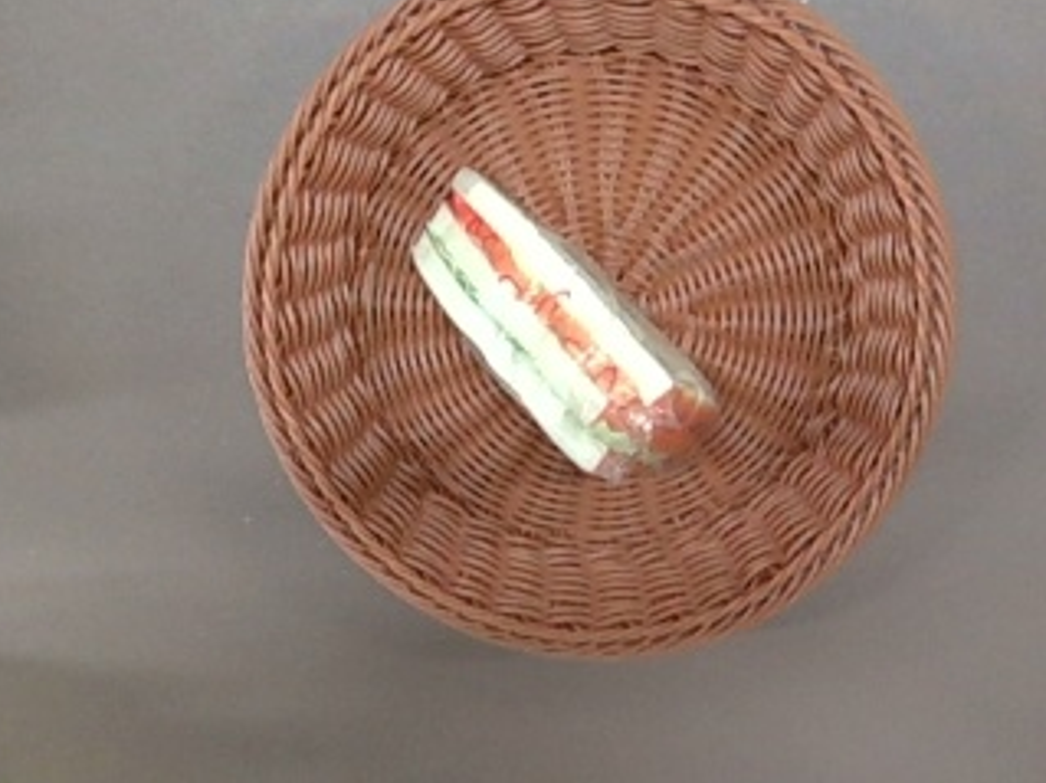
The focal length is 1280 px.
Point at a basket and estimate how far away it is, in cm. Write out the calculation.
Position in the image: (654, 99)
Opposite edges: (247, 298), (952, 298)
Apparent span = 952 − 247 = 705 px
True span ≈ 28.8 cm
Distance from the camera = focal length × true span ÷ apparent span = 1280 × 28.8 ÷ 705 = 52.3 cm
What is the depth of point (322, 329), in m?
0.55
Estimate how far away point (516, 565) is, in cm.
58.2
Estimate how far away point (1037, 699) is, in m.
0.64
